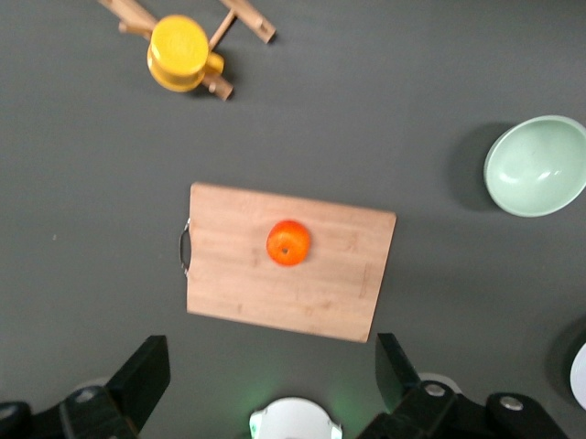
**Would a negative result for the width of the pale rectangular bamboo cutting board located at (324,296) minus the width of the orange located at (289,240) indicate a calculation mistake?
(1) no
(2) yes**
2

**Would it be a mistake to say the pale rectangular bamboo cutting board located at (324,296) is smaller than the orange located at (289,240)?
(1) no
(2) yes**
2

**Which side, right or left, should the arm veer to deliberately nudge the green bowl located at (536,162)?
(1) right
(2) left**
1

